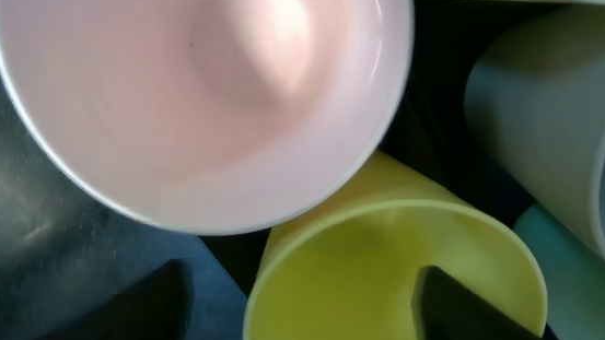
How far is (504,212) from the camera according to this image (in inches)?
6.79

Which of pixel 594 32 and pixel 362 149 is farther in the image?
pixel 594 32

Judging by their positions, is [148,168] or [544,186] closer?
[148,168]

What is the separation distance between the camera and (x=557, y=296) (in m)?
0.14

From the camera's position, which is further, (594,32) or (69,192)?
(69,192)

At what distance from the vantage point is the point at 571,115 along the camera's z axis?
88 millimetres

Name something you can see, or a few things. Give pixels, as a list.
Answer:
- yellow cup [358, 251]
- pale cup [199, 89]

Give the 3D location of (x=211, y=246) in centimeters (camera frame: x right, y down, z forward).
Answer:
(-4.5, 3.8, 17.3)

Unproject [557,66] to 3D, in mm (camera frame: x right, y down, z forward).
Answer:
(69, -28, 99)

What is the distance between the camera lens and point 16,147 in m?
0.15

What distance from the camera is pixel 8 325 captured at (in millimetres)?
180

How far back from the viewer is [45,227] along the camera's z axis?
0.541ft

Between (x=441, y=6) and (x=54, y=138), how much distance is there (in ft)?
0.47

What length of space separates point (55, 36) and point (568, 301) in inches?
7.06

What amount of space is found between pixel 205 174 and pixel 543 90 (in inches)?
3.71

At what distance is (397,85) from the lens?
6.9cm

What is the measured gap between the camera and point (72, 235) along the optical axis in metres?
0.17

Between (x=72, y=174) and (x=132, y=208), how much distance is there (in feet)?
0.04
